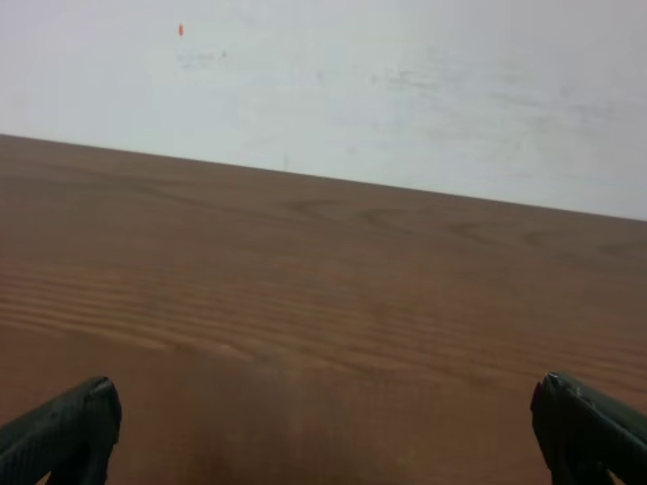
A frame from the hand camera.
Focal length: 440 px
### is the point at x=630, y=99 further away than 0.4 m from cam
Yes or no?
Yes.

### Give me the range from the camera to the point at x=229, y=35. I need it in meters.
Approximately 0.520 m.

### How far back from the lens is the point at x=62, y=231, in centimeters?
It's about 42.5 cm away.

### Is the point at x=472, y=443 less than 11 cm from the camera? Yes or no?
No.

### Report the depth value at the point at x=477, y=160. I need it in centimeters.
Roughly 58.3 cm from the viewpoint.

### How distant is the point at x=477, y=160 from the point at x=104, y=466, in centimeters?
Roughly 57.4 cm.

